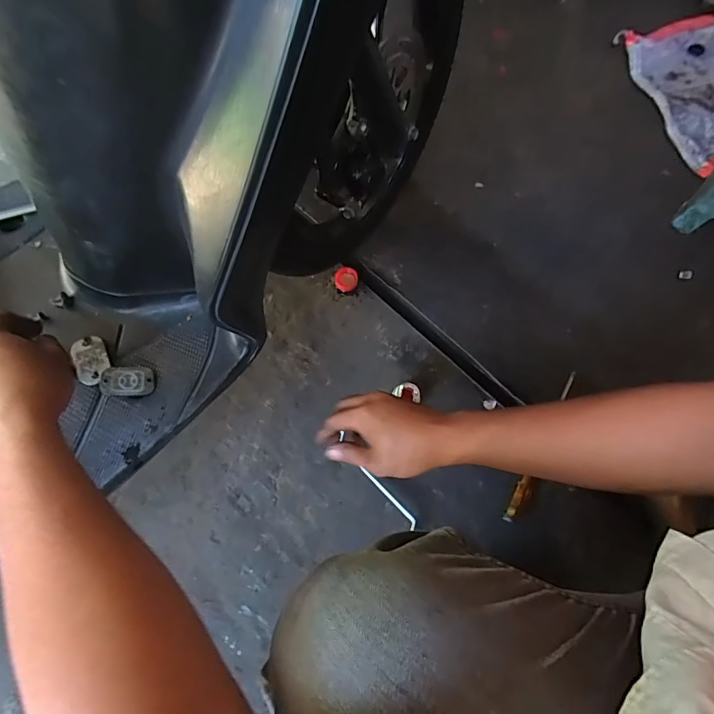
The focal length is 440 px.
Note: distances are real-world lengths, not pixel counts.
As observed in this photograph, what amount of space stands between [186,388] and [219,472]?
26.4 cm

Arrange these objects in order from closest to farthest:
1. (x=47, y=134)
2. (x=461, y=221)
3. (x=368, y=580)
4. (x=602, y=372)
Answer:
(x=368, y=580) < (x=47, y=134) < (x=602, y=372) < (x=461, y=221)

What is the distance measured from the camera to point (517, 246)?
874mm

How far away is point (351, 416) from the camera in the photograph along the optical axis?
17.89 inches

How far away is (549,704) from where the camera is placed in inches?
8.60

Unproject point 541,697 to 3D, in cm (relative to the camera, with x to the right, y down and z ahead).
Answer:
(9.0, 16.7, 21.8)

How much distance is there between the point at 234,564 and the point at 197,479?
133mm

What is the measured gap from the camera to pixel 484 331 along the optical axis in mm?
742

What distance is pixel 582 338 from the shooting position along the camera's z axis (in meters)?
0.720

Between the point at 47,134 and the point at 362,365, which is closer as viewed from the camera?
the point at 47,134

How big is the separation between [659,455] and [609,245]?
2.047 ft

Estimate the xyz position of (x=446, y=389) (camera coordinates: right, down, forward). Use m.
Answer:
(0.138, 0.051, 0.695)

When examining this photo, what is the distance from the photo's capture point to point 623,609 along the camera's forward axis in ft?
1.076

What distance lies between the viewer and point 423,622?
217mm

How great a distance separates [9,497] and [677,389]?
0.476 m

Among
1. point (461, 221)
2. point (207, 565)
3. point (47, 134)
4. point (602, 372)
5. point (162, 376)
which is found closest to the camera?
point (47, 134)

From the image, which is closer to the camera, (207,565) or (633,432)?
(633,432)

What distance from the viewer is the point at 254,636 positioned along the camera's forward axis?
0.588 metres

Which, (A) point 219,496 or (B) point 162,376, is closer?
(B) point 162,376

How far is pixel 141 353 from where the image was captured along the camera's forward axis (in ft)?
1.469

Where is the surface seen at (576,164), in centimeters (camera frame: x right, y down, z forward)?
(46.4, -40.7, 95.9)

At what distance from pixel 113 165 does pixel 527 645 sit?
1.262 ft

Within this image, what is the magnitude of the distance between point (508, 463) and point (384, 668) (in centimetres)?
24.6
